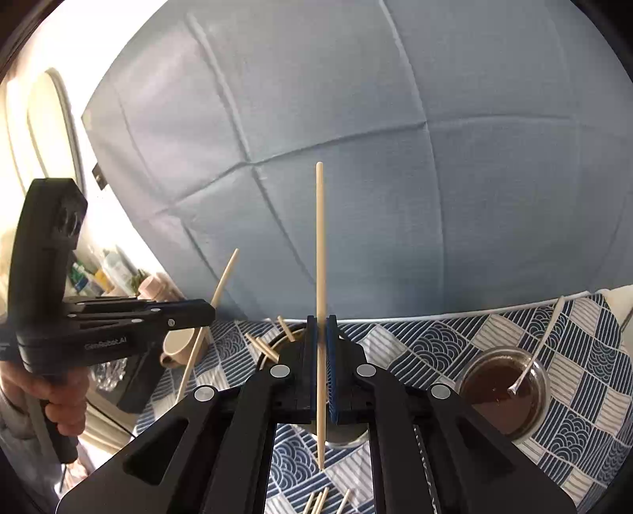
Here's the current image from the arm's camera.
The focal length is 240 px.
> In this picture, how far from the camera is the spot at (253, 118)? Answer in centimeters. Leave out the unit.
23.8
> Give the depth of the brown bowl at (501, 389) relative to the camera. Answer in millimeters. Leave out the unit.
228
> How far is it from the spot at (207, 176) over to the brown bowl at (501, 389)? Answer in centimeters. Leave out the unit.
51.0
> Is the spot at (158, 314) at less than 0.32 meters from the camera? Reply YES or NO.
YES
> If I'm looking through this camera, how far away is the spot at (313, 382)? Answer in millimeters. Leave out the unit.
77
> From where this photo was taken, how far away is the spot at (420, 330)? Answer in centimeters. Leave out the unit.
37.2
